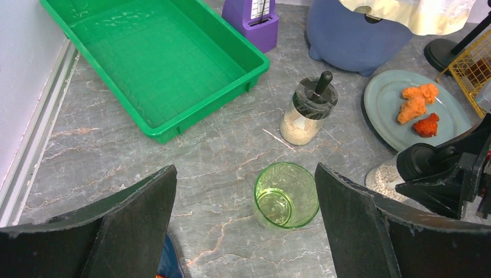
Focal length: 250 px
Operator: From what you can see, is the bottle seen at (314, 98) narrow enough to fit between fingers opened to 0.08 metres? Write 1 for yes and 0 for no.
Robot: 1
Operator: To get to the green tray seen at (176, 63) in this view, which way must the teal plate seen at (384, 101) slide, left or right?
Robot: left
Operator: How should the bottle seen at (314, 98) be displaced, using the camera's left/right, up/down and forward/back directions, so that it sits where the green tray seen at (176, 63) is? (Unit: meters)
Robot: left by 0.24 metres / up by 0.09 metres / forward by 0.13 metres
